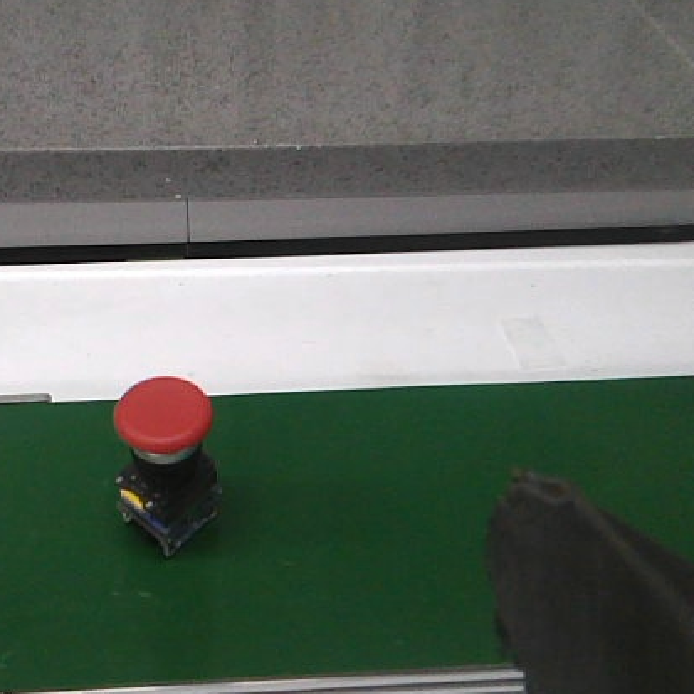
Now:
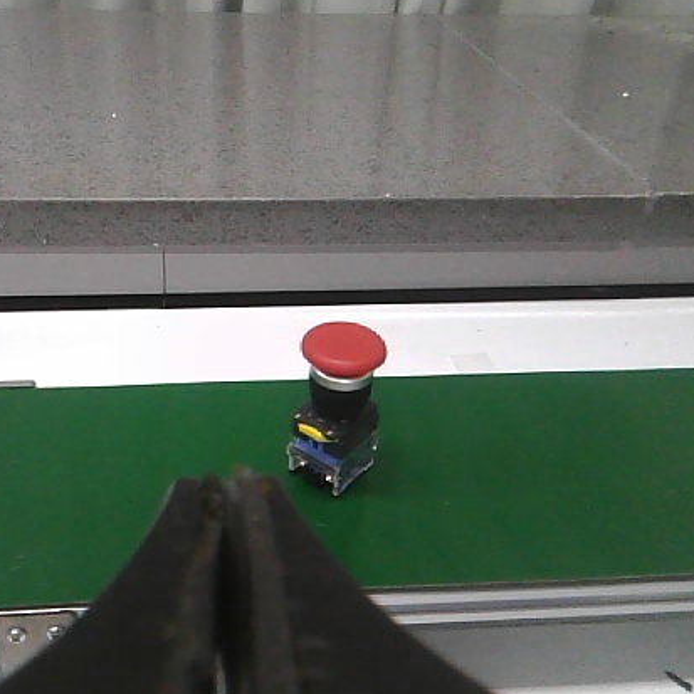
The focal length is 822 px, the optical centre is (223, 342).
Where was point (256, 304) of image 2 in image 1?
[289, 253]
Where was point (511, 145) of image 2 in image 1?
[586, 60]
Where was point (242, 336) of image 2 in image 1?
[274, 297]
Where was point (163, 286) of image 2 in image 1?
[188, 235]
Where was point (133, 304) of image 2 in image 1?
[155, 255]
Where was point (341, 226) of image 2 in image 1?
[387, 172]
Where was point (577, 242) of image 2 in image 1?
[654, 184]
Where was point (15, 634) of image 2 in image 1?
out of view
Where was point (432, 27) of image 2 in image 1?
out of view
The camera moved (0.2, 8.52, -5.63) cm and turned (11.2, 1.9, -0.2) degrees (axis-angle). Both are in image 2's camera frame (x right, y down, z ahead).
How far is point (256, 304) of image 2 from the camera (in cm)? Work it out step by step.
Same point in image 1: (289, 253)
Lens distortion: small
With the camera's turn undone = (289, 253) rotated by (-11.2, -1.9, 0.2) degrees = (261, 414)
Parallax in y = 414 - 304 = 110 px
Pixels from centre = 414 - 342 = 72 px
Depth = (focal length * move down - pixels from centre * move ahead) / parallax = (822 * 8.52 - 72 * (-5.63)) / 110 = (7003.44 - (-405.36)) / 110 = 7408.8 / 110 = 67.4 cm
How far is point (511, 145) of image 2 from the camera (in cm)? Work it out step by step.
Same point in image 1: (586, 60)
Lens distortion: small
With the camera's turn undone = (586, 60) rotated by (-11.2, -1.9, 0.2) degrees = (539, 234)
Parallax in y = 234 - 145 = 89 px
Pixels from centre = 234 - 342 = -108 px
Depth = (focal length * move down - pixels from centre * move ahead) / parallax = (822 * 8.52 - (-108) * (-5.63)) / 89 = (7003.44 - 608.04) / 89 = 6395.4 / 89 = 71.9 cm
